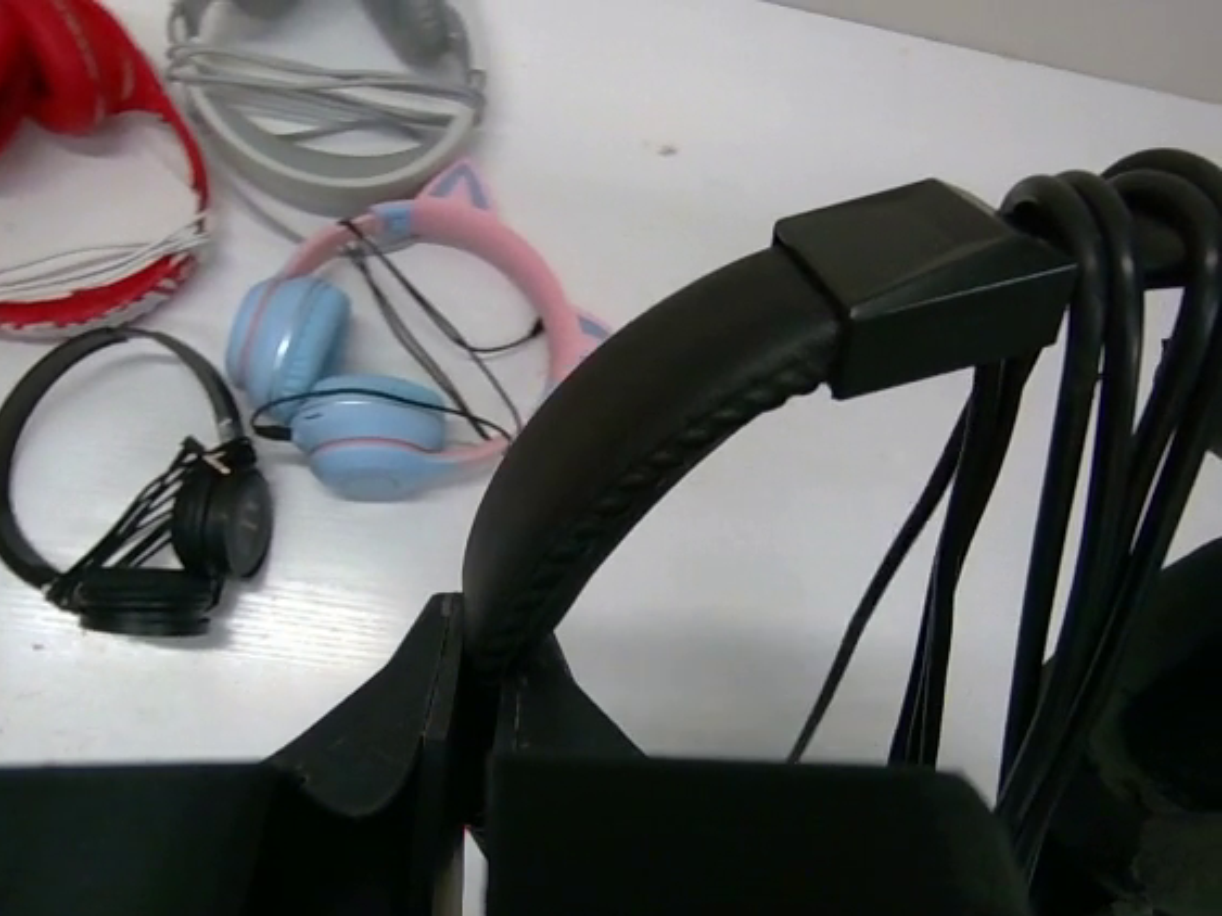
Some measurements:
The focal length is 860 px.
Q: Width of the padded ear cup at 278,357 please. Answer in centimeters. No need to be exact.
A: 6 centimeters
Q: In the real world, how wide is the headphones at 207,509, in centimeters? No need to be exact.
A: 16 centimeters
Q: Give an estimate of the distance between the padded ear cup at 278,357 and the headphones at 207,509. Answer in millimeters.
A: 90 millimeters
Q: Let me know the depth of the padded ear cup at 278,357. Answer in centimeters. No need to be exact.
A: 46 centimeters
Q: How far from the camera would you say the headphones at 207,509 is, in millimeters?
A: 449 millimeters
